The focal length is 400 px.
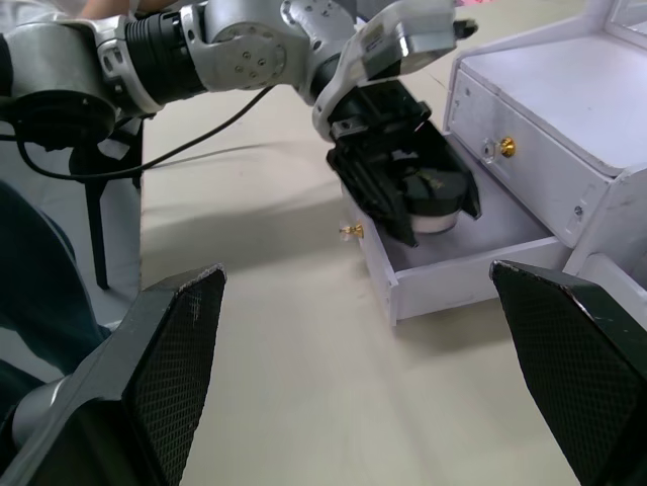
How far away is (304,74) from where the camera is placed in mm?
289

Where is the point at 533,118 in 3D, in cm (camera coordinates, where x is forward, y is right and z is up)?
(24.5, 12.9, 7.5)

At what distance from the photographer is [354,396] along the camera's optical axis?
0.833 ft

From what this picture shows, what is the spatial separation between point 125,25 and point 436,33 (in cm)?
21.5

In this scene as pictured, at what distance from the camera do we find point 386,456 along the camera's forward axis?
8.99 inches

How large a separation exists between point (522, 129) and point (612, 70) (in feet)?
0.309

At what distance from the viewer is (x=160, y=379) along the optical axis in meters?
0.064

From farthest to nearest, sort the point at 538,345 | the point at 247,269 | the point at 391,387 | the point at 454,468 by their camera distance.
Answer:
the point at 247,269 → the point at 391,387 → the point at 454,468 → the point at 538,345

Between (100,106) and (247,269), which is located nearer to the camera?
(100,106)

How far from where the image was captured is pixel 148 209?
39.6 centimetres

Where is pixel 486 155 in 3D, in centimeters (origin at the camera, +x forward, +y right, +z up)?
(28.9, 11.8, 6.2)

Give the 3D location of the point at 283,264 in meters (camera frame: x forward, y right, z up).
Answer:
(0.334, -0.035, -0.020)

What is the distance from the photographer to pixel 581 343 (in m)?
0.069

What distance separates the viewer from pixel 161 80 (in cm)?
27.9

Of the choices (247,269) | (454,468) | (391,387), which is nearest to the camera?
(454,468)

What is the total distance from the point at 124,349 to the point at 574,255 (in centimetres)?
25.9

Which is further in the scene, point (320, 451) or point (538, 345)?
point (320, 451)

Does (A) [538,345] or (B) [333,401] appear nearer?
(A) [538,345]

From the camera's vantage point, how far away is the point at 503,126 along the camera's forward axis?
0.272 metres

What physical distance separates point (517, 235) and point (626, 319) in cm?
26.8

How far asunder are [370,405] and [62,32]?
1.032 feet

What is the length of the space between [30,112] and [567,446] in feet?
1.051

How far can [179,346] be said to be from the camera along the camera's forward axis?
2.82 inches
